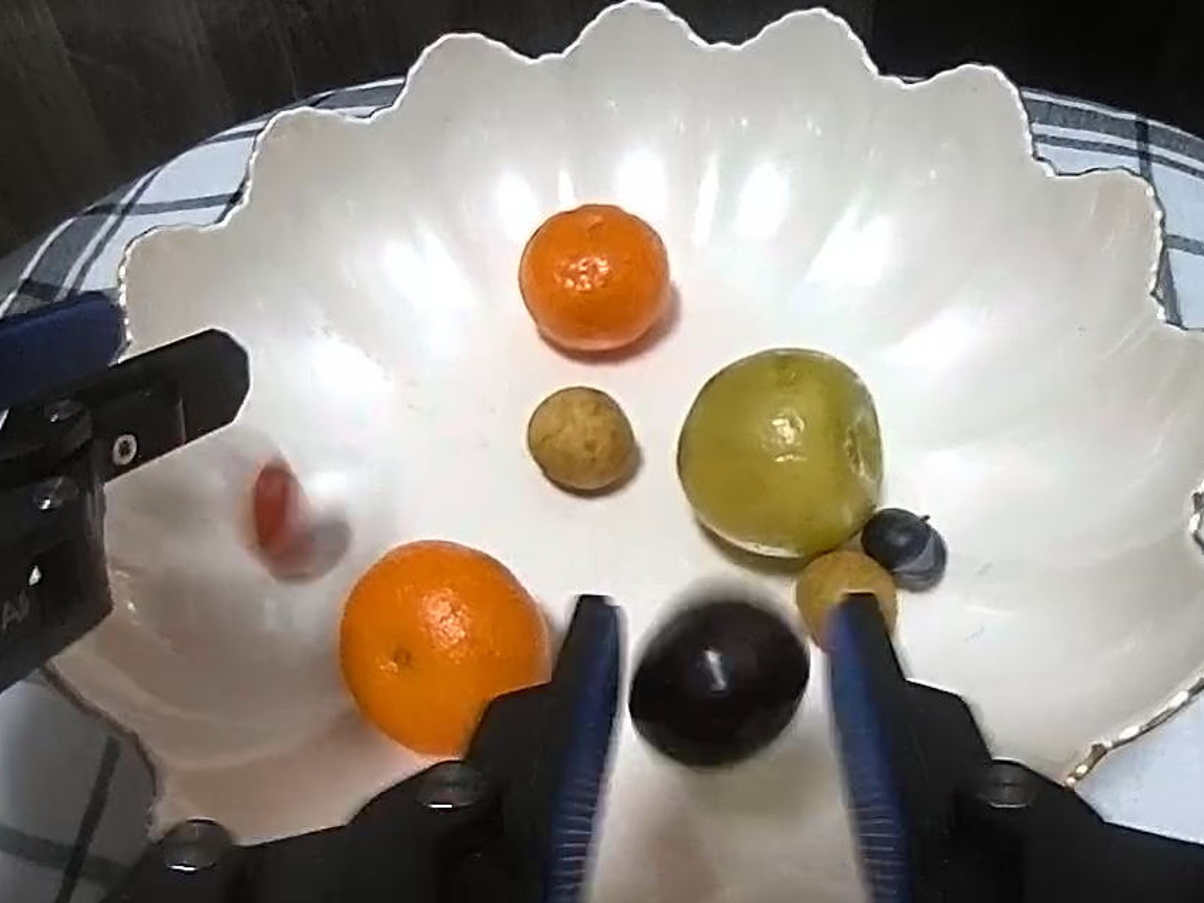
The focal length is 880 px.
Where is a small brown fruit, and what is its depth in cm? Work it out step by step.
Location: (582, 439)
Edge pixels: (551, 395), (614, 490)
Span in pixels = √((614 − 551)² + (490 − 395)²) = 114 px
Physical span ≈ 2.9 cm
Depth = focal length × physical span ÷ span in pixels = 880 × 2.9 ÷ 114 = 22.4 cm
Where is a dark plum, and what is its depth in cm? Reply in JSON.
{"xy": [717, 681], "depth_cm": 10.9}
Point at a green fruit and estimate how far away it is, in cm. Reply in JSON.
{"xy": [781, 453], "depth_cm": 18.6}
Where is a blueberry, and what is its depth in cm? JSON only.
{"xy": [902, 546], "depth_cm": 19.3}
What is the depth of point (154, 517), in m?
0.184
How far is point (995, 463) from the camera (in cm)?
22.3
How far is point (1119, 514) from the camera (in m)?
0.182
